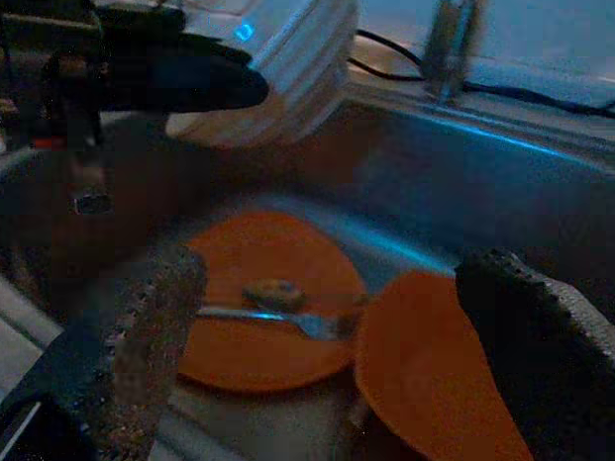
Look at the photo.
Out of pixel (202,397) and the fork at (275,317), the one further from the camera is the fork at (275,317).
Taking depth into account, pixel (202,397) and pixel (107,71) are 26.5 centimeters apart.
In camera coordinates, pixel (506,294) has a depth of 8.0 centimeters.
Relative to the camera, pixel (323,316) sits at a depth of 38.8 centimeters.
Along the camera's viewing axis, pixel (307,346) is 36.2 centimeters out.
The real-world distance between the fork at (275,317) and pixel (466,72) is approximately 33.2 centimeters.
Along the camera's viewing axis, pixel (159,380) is 7.6 centimeters out.
